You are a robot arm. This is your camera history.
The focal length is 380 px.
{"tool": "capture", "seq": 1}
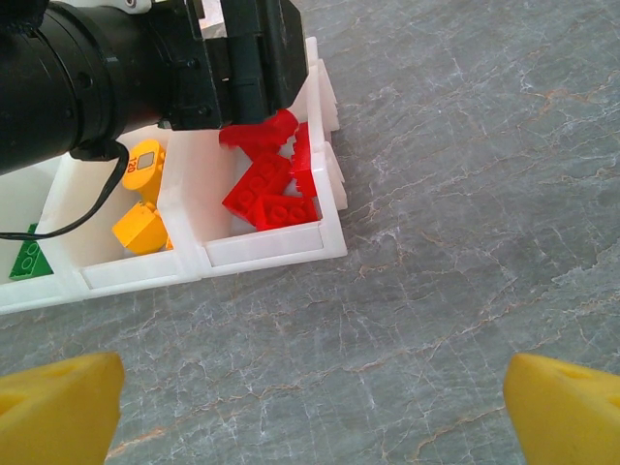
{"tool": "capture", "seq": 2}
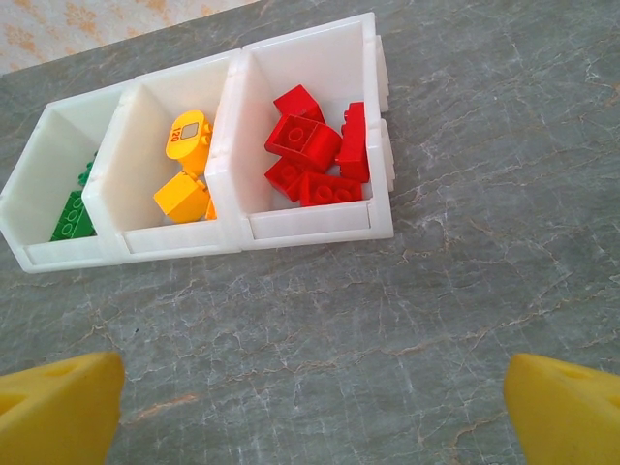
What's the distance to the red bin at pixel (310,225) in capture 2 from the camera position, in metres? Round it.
0.28 m.
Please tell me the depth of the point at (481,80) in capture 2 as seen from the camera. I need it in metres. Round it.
0.34 m.
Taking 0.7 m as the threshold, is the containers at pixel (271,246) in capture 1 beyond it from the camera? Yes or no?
No.
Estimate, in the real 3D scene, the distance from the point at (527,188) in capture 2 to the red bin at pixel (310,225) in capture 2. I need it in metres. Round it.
0.16 m.
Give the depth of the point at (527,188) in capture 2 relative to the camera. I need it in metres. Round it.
0.28 m.
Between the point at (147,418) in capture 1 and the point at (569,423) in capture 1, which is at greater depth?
The point at (147,418) in capture 1.
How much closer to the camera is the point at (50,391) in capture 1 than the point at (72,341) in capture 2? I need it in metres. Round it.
0.28 m.
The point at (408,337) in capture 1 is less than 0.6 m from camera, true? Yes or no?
Yes.
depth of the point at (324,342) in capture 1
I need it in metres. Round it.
0.28 m.
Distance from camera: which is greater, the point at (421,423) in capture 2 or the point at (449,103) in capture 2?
The point at (449,103) in capture 2.
